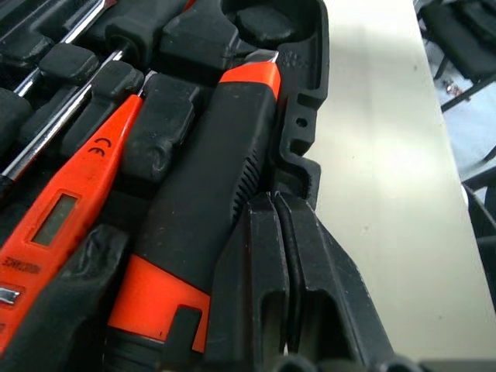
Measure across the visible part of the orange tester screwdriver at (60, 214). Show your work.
Real size: about 1.8 cm
Edges: (37, 198), (86, 232)
Size in the image = sqrt((86 - 37)^2 + (232 - 198)^2) = 60 px
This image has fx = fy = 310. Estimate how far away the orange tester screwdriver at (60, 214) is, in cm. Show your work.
Depth = focal length * real size / size in the image = 310 * 1.8 / 60 = 9.3 cm
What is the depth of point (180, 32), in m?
0.144
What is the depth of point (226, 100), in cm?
12.1
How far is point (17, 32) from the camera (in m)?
0.122
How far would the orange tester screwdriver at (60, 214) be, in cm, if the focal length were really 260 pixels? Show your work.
Depth = focal length * real size / size in the image = 260 * 1.8 / 60 = 7.8 cm
